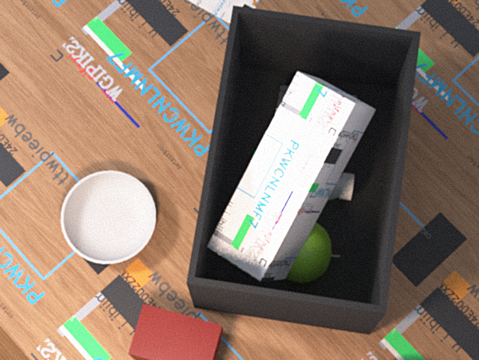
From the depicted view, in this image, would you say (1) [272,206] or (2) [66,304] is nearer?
(1) [272,206]

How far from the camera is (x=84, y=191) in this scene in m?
1.351

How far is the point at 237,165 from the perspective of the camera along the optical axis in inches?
53.77

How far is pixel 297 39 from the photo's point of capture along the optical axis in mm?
1283

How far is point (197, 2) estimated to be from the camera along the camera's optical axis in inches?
55.93

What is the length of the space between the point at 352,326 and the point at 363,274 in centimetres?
7.8

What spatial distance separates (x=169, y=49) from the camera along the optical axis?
4.612 feet

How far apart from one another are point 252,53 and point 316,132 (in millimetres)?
195

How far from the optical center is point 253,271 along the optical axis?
47.73 inches

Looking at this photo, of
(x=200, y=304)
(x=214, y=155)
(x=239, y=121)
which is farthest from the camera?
(x=239, y=121)

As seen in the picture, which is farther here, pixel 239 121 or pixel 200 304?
pixel 239 121

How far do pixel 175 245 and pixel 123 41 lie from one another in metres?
0.259

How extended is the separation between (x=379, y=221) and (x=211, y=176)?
0.227 m

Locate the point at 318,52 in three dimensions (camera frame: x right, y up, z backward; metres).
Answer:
(0.089, 0.143, -1.310)

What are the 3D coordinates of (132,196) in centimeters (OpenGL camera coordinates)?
(-12.4, -2.0, -135.4)

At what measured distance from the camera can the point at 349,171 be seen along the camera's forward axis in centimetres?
136.3

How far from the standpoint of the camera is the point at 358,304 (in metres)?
1.156
